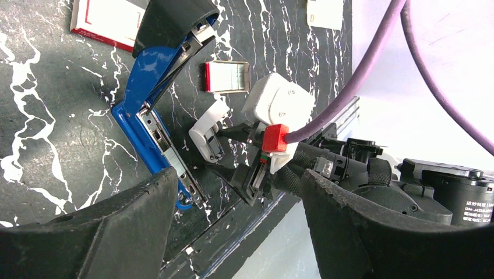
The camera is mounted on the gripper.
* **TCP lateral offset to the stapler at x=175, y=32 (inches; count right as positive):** -1.2
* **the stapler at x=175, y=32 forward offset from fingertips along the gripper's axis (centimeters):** 3.8
